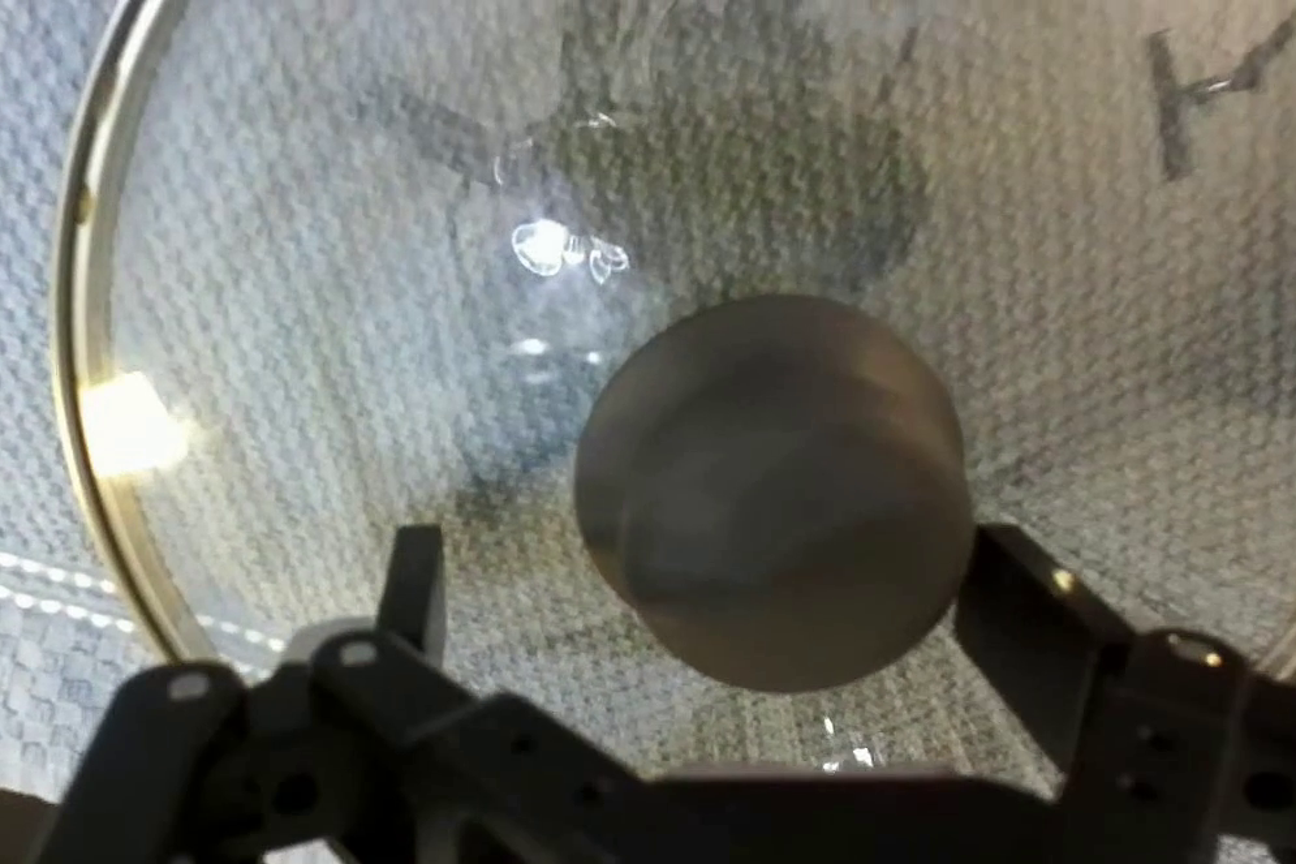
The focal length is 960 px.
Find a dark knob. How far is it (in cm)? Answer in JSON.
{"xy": [773, 503], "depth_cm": 13.3}
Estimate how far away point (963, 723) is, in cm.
21.5
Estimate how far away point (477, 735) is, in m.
0.092
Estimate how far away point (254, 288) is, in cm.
18.2
